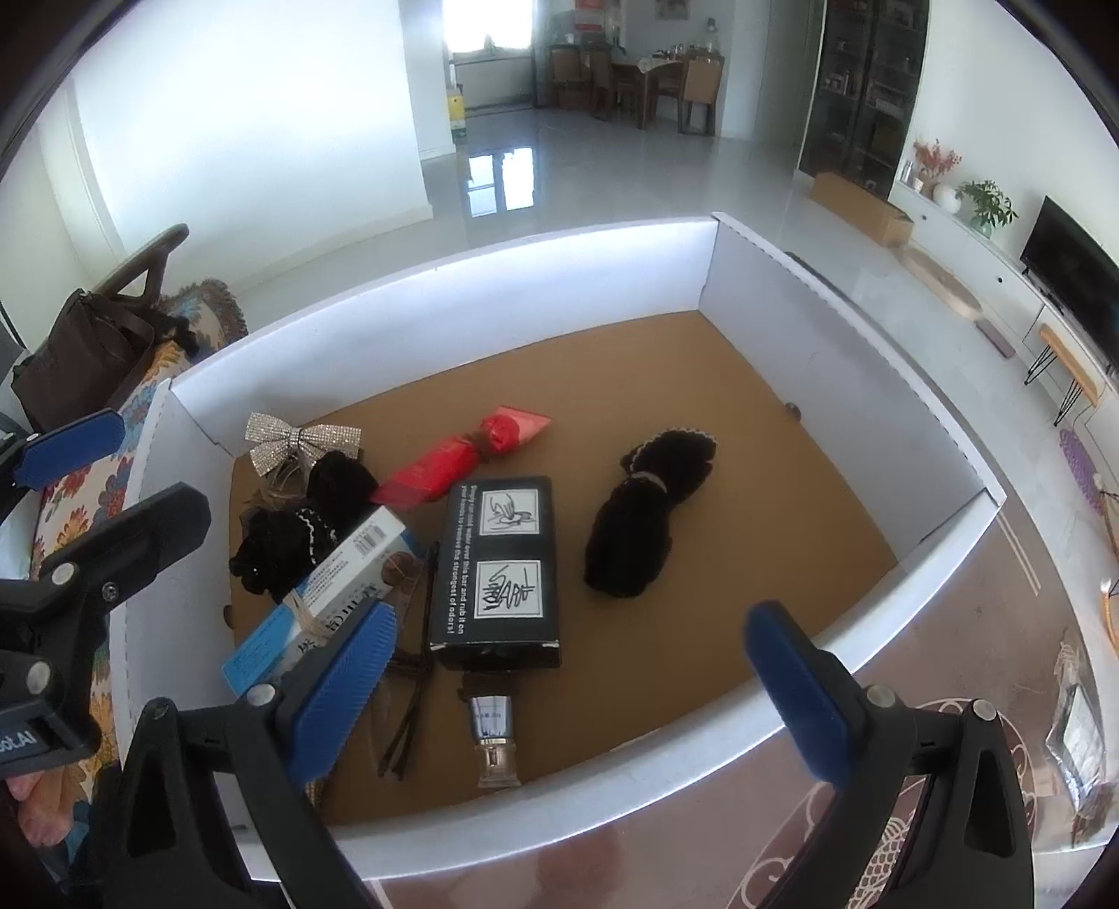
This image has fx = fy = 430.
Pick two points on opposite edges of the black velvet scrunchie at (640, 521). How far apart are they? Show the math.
True span ≈ 10.5 cm
Edges: (602, 593), (685, 428)
Span in pixels = √((685 − 602)² + (593 − 428)²) = 185 px
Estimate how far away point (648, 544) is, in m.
0.210
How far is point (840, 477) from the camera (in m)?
0.272
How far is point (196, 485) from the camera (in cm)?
23.3
